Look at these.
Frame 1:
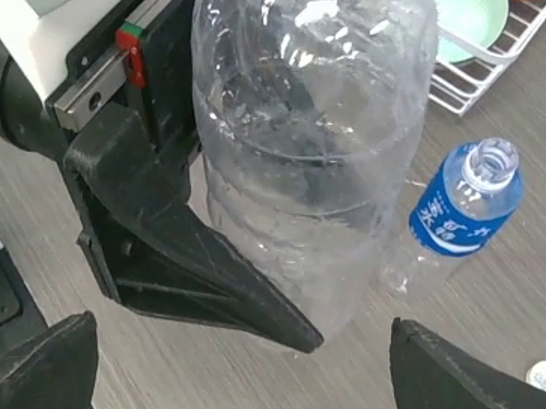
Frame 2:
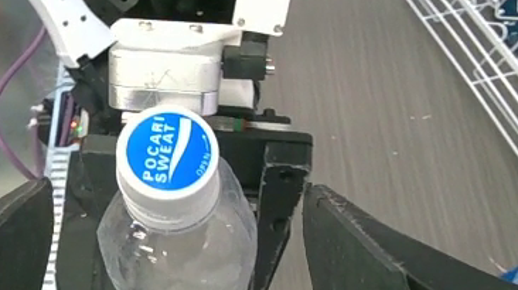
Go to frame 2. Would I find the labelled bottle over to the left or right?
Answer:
left
